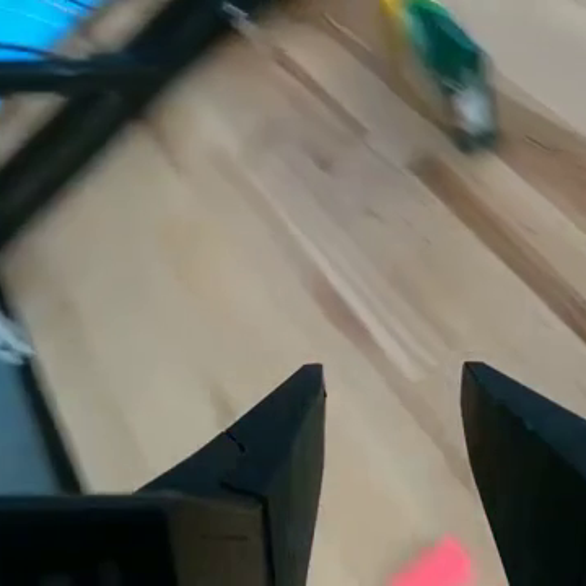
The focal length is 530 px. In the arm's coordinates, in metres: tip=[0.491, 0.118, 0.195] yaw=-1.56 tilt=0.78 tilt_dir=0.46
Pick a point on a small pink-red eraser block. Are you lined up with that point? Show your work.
Small pink-red eraser block: at (443, 555)
Going straight down, the gripper lands at: (517, 441)
Gap right in the image ≈ -0.041 m
Gap up in the image ≈ -0.057 m
Image right, in the arm's axes = (cos(yaw), sin(yaw)) = (cos(-1.56), sin(-1.56)) = (0.011, -1.000)
Image up, in the arm's axes = (-sin(yaw), cos(yaw)) = (1.000, 0.011)
Move = gap right × image right + gap up × image up = -0.041 × (0.011, -1.000) + (-0.057) × (1.000, 0.011) = (-0.057, 0.040) m
Goal = tip + move = (0.491, 0.118) + (-0.057, 0.040) = (0.434, 0.158) m
Distance to move = √((-0.057)² + 0.040²) = 0.070 m
Lined up (within 0.02 m)? 0.070 ≥ 0.02, so no
